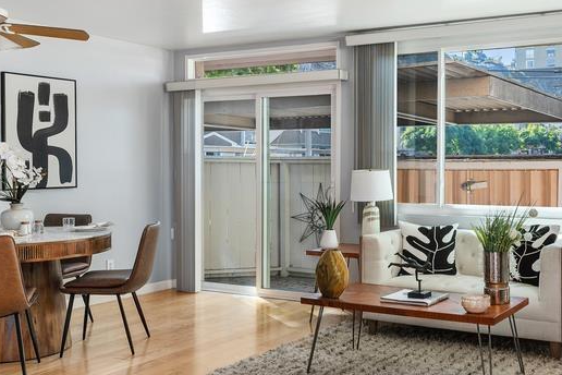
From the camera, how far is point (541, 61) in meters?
4.91

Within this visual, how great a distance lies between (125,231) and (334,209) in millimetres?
2124

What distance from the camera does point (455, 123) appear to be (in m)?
5.35

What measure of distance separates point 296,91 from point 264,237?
4.63 feet

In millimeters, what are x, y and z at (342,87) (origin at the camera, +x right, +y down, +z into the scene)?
(557, -876, 5952)

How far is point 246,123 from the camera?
22.0 feet

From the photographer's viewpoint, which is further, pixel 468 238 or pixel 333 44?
pixel 333 44

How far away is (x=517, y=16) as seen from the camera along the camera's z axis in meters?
4.84

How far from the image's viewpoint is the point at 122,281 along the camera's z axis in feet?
15.7

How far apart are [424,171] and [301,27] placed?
5.15 ft

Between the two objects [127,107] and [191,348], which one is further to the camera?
[127,107]

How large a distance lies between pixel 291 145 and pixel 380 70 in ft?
4.06

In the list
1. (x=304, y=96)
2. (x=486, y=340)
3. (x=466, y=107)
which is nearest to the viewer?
(x=486, y=340)

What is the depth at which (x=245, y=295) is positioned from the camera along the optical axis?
6.67 m

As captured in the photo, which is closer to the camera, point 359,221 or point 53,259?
point 53,259

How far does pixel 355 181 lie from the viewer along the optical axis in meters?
5.26

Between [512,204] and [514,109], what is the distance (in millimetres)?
746

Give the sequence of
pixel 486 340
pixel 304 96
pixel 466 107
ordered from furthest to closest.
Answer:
pixel 304 96, pixel 466 107, pixel 486 340

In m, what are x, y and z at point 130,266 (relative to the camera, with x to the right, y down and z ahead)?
(-1.36, 0.74, 6.71)

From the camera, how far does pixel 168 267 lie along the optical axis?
7.12 m

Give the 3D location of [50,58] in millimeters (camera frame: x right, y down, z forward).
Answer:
(-1835, -1059, 6063)

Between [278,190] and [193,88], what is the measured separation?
53.0 inches

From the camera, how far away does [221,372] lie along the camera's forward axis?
4.11 m
